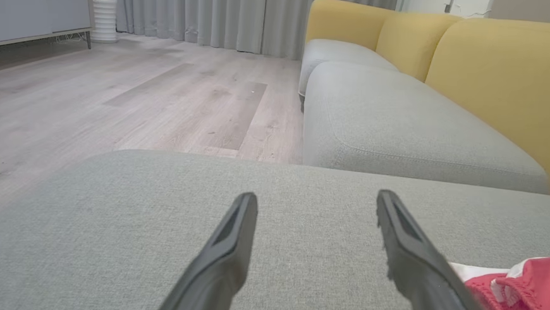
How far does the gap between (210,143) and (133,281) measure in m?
1.134

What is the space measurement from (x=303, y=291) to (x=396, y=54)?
212.0cm

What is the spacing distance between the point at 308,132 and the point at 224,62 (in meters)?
2.172

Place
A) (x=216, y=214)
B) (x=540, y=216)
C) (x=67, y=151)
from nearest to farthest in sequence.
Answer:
(x=216, y=214) → (x=540, y=216) → (x=67, y=151)

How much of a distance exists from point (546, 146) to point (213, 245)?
961mm

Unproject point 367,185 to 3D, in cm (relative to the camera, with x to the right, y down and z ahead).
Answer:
(12.9, 4.3, 41.9)

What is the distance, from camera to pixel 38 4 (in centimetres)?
213.8

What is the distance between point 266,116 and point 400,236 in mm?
1714

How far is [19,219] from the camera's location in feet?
1.048

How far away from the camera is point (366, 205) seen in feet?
1.182

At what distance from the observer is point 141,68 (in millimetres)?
2368

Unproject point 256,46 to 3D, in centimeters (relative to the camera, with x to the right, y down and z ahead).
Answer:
(-19.7, -125.4, 371.7)

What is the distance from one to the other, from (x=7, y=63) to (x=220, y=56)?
1.642 m

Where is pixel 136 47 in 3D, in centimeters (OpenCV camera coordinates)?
(-127.0, -99.2, 308.8)

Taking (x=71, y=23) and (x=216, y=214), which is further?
(x=71, y=23)

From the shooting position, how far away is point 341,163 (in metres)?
0.658

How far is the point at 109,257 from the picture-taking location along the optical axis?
0.268 meters

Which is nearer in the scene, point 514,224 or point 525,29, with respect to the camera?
point 514,224

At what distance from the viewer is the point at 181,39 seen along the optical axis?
3.785 m

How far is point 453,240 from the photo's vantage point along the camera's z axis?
30.6 centimetres

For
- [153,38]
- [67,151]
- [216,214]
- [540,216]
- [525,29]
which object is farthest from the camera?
[153,38]

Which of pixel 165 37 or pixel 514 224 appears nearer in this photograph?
pixel 514 224

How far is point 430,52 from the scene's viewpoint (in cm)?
157.3
